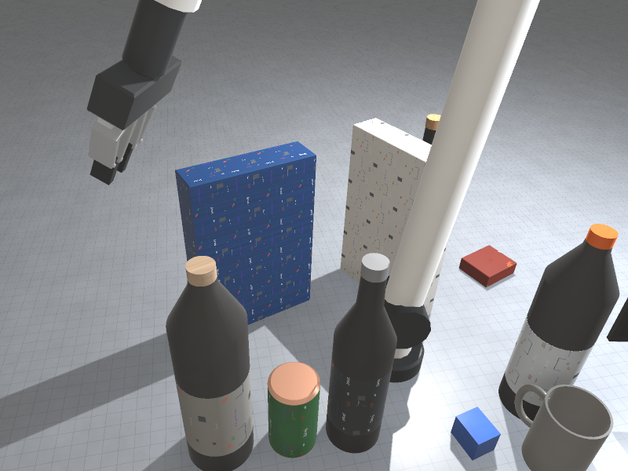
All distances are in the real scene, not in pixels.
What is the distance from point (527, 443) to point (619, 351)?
0.300 metres

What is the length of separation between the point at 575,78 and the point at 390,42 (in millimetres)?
810

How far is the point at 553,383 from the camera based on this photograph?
68.5 cm

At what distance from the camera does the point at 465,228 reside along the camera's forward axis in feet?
3.745

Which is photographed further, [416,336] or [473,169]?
[416,336]

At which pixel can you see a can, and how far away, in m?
(293, 409), 0.615 m

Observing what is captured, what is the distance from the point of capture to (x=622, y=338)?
719mm

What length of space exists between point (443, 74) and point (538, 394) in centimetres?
160.7

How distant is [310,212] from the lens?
0.816 metres

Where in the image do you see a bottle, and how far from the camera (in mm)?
[212, 369], 542 mm

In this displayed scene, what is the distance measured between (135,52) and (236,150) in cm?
93.5

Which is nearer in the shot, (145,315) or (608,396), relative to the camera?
(608,396)

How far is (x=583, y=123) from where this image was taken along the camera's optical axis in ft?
5.473

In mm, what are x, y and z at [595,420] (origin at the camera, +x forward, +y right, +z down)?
(657, 363, 238)

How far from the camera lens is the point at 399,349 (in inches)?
30.37

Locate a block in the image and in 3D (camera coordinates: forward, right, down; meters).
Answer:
(475, 433), at (0.679, 0.215, 0.264)

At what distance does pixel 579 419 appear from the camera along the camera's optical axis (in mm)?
681

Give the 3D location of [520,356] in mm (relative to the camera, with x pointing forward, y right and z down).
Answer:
(708, 286, 168)

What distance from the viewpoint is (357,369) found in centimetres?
59.2
